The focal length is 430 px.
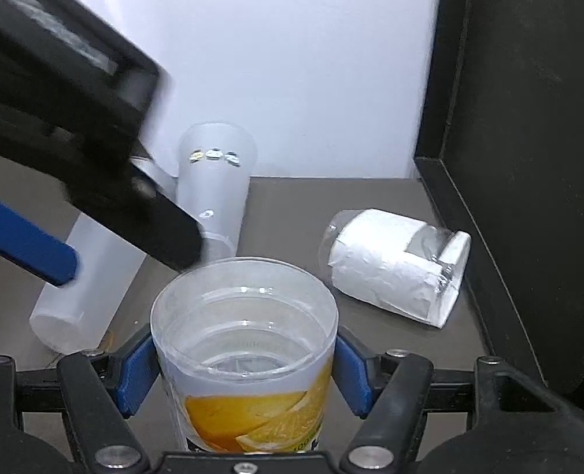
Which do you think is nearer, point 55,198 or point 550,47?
point 550,47

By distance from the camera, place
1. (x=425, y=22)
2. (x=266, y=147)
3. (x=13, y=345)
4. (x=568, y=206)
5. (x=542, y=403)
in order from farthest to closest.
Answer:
(x=266, y=147), (x=425, y=22), (x=13, y=345), (x=568, y=206), (x=542, y=403)

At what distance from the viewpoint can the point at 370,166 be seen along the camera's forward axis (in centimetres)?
45.0

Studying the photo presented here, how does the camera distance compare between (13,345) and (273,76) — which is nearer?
(13,345)

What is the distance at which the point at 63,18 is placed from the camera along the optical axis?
62 mm

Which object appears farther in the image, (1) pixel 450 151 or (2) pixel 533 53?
(1) pixel 450 151

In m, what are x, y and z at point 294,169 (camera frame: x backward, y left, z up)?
(-0.466, -0.003, 0.074)

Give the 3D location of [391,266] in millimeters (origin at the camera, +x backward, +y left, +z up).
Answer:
(-269, -64, -19)

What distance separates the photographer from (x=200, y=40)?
0.398 metres

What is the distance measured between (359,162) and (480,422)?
40.1 centimetres

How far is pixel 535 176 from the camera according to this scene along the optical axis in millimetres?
255

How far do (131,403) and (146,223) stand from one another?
0.158 feet

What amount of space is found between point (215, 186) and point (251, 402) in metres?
0.300

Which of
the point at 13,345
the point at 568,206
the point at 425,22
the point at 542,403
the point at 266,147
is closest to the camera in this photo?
the point at 542,403

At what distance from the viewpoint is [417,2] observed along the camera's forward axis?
34.6cm

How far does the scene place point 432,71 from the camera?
1.211 ft

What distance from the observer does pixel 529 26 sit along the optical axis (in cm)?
23.8

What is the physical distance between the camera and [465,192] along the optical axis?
14.41 inches

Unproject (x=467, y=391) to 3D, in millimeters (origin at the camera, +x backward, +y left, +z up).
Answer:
(-88, -41, -35)

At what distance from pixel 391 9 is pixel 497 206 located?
204mm

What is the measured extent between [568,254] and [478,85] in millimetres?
179

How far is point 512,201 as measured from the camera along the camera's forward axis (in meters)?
0.286

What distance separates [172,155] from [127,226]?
1.281 ft
